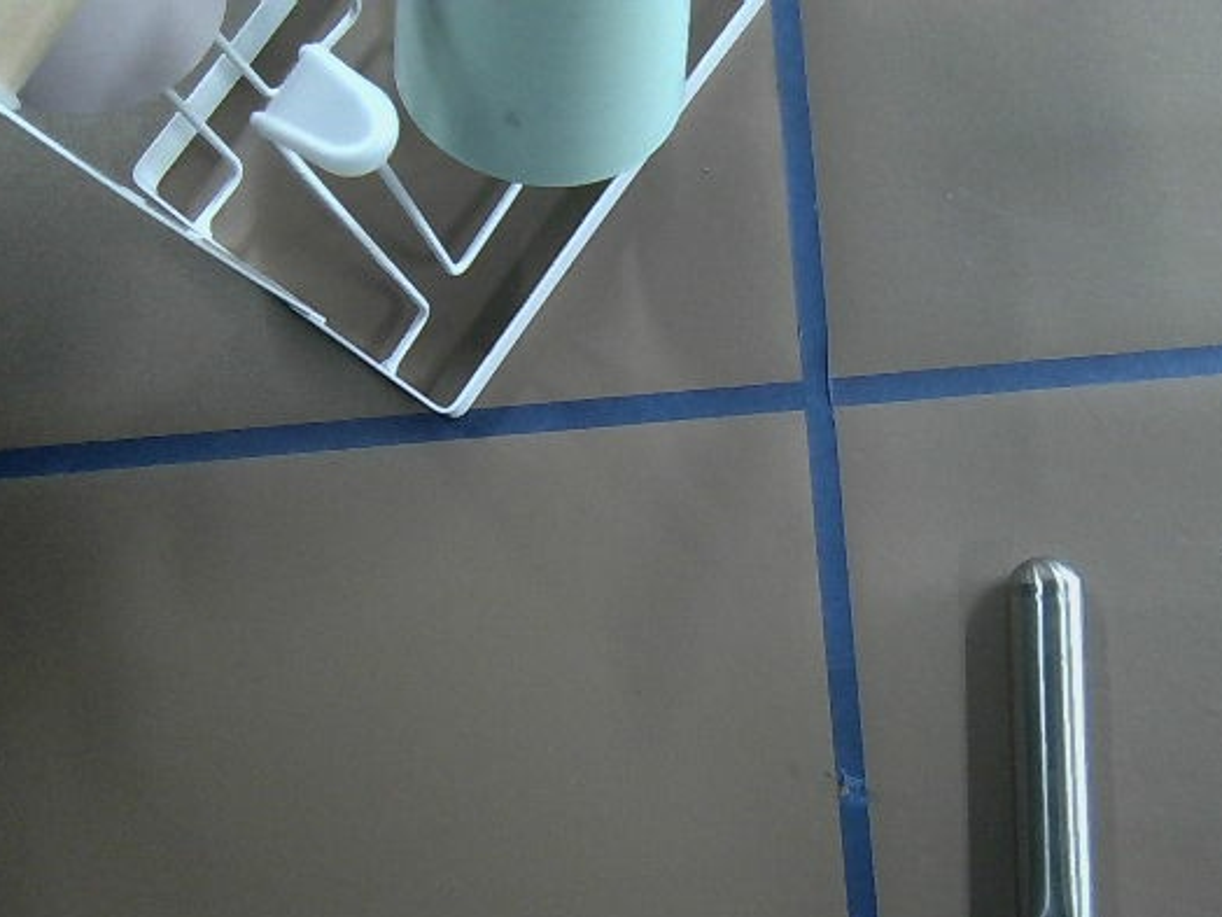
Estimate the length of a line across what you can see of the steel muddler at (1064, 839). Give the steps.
True size ≈ 2.2 cm
Edge pixels: (1018, 841), (1091, 839)
Size in the image = √((1091 - 1018)² + (841 - 839)²) = 73 px
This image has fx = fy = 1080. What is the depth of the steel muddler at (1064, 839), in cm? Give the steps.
Distance from the camera = focal length × true size / size in the image = 1080 × 2.2 / 73 = 32.5 cm
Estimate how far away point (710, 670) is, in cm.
36.6
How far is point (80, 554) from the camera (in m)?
0.36
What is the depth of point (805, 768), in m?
0.37
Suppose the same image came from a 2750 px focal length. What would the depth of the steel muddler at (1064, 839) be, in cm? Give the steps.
Distance from the camera = focal length × true size / size in the image = 2750 × 2.2 / 73 = 82.9 cm
